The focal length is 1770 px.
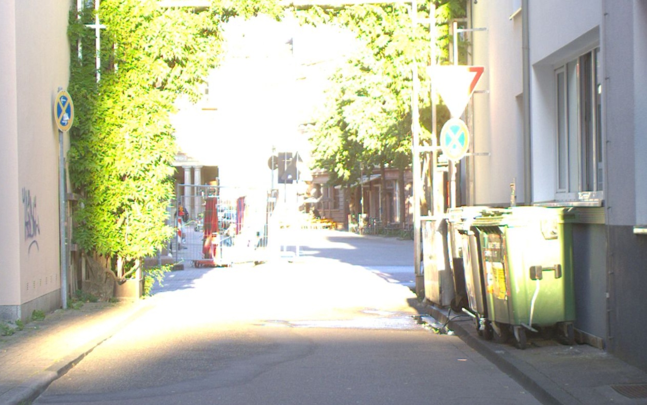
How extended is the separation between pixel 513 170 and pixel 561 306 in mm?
7949

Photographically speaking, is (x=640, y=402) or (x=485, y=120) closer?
(x=640, y=402)

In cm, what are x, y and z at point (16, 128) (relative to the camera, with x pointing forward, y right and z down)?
(2135, -371, -89)

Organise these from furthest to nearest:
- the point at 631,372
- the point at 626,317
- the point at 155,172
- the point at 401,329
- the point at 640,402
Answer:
1. the point at 155,172
2. the point at 401,329
3. the point at 626,317
4. the point at 631,372
5. the point at 640,402

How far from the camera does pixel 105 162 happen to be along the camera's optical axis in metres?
26.9

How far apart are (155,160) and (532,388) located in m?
13.0

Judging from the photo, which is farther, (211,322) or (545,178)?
(211,322)

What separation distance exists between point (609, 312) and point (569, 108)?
15.0ft

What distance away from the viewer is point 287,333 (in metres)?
21.0

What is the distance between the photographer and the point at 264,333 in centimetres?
2099

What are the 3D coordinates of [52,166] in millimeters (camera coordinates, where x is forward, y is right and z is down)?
(23077, -3544, -473)

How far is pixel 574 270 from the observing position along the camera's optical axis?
16.8m

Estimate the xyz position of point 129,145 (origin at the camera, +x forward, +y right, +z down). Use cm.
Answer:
(2712, -299, -86)

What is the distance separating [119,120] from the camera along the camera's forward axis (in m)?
27.2

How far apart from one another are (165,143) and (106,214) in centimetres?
142

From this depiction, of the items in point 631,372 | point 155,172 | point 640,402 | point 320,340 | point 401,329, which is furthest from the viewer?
point 155,172

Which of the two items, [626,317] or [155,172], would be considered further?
[155,172]

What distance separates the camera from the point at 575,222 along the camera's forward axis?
665 inches

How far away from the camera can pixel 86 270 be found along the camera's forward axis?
2671cm

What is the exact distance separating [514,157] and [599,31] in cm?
744

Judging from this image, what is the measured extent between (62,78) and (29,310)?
14.0 feet

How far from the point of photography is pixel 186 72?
2774cm

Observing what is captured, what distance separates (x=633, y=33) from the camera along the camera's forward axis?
48.9 ft
